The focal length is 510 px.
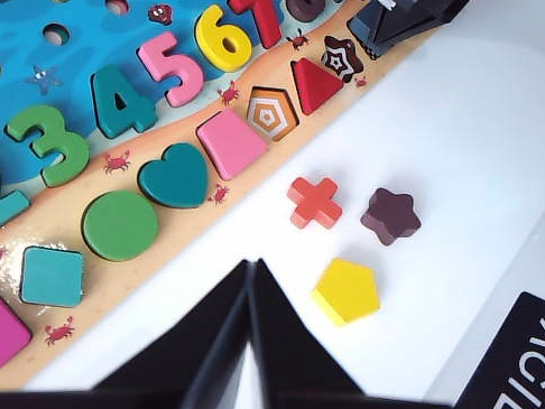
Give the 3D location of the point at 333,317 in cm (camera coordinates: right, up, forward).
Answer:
(3.1, -5.8, 26.3)

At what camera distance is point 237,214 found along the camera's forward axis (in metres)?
0.278

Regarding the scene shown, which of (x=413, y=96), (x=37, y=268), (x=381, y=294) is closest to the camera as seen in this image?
(x=37, y=268)

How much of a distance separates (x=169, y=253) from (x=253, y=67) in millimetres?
124

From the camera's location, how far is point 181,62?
27.3 centimetres

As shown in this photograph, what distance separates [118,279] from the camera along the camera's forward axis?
0.791 feet

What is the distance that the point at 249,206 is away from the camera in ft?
0.927

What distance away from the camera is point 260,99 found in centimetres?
30.2

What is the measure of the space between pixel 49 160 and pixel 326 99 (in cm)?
16.4

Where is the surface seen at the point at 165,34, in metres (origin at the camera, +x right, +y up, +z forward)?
(-0.058, 0.092, 0.273)

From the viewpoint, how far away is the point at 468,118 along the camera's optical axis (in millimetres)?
362

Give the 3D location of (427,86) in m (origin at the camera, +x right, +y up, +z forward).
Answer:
(0.113, 0.086, 0.366)

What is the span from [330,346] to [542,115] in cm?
25.7

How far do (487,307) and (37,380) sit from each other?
261mm

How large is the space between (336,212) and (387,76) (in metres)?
0.130

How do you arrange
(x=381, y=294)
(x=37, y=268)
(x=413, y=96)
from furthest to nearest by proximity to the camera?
(x=413, y=96) → (x=381, y=294) → (x=37, y=268)

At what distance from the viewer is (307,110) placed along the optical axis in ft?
1.014

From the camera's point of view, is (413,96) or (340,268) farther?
(413,96)

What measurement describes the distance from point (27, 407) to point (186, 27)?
0.269 m

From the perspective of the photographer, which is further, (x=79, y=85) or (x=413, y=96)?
(x=413, y=96)

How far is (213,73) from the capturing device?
0.289 m

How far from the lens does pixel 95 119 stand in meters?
0.252
